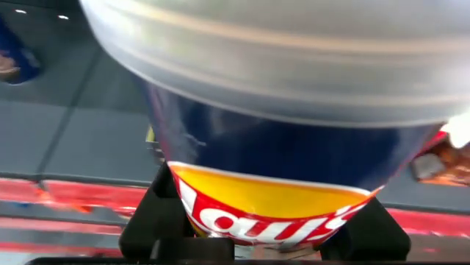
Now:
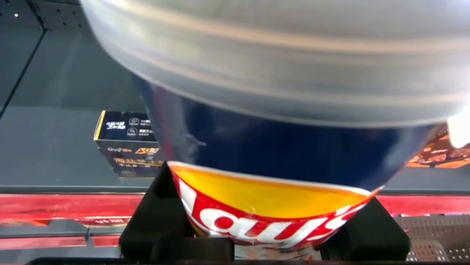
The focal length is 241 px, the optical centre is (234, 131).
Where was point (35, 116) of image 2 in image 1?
[92, 117]
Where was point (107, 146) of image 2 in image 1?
[155, 147]
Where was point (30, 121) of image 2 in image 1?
[88, 121]
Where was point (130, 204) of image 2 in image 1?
hidden
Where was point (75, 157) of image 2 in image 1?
[123, 154]
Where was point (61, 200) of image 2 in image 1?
[111, 191]
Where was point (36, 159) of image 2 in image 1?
[92, 154]
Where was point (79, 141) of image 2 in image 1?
[127, 141]
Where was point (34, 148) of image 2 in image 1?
[91, 145]
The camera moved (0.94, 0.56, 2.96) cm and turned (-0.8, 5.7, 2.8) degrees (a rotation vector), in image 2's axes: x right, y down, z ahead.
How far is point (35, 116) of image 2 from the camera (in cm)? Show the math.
Same point in image 1: (92, 117)
Lens distortion: small
Corrected for the turn = (92, 117) rotated by (0.8, -5.7, -2.8) degrees = (57, 121)
Disparity in x = 57 - 35 = 22 px
Pixels from centre = 57 - 234 = -177 px
Depth = (focal length × move right - pixels from centre × move ahead) / disparity = (241 × 0.94 - (-177) × 2.96) / 22 = (226.54 - (-523.92)) / 22 = 750.46 / 22 = 34.1 cm
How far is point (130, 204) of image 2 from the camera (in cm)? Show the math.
Same point in image 1: hidden, so can't triangulate
Depth by eye ≈ 30.3 cm
